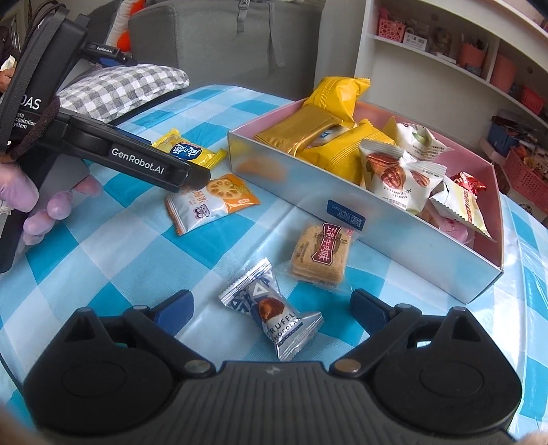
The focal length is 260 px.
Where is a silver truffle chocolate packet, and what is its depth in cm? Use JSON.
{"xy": [253, 294], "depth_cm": 14.5}
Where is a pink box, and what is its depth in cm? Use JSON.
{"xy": [303, 184], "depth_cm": 19.7}
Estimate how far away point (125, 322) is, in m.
0.075
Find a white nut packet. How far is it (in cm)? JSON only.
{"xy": [415, 139], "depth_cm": 22.5}
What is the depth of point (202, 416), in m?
0.039
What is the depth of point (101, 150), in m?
0.114
